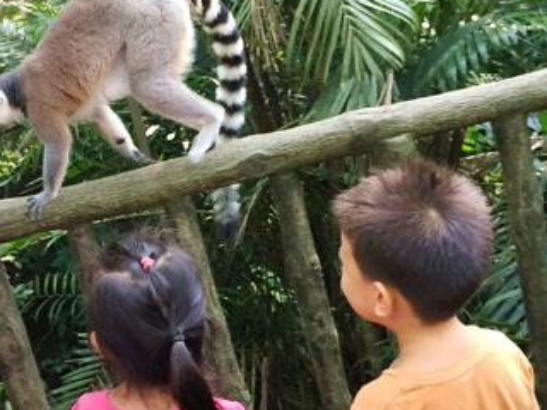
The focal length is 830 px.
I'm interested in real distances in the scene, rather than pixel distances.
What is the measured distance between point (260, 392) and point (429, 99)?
188cm

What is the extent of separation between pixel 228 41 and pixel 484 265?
1481 millimetres

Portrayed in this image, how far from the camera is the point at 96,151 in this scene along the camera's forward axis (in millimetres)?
3451

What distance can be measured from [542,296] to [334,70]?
1335 millimetres

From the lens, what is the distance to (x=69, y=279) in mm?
3897

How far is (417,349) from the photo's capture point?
122cm

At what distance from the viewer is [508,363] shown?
1227 millimetres

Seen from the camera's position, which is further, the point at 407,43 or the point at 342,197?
the point at 407,43

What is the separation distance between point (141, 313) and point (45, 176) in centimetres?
148

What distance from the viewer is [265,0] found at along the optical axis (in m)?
2.61

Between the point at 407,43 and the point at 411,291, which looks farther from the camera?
the point at 407,43

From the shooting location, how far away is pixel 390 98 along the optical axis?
2.77 metres

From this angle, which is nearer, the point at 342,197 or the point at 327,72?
the point at 342,197

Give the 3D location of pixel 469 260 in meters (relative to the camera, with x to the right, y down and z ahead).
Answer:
(0.27, 0.08, 1.19)

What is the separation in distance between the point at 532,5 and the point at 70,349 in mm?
2638

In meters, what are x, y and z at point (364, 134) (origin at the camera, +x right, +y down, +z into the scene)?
(0.18, -0.14, 1.68)

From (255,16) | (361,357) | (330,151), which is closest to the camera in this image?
(330,151)

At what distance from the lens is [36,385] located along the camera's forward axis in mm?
1716

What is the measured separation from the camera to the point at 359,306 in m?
1.26

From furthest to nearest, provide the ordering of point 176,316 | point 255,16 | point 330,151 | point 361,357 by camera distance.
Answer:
point 361,357, point 255,16, point 330,151, point 176,316

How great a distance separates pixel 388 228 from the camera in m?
1.18

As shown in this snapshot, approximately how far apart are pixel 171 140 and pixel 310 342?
192 cm

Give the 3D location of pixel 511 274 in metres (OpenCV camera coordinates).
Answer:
(0.81, 0.24, 2.98)
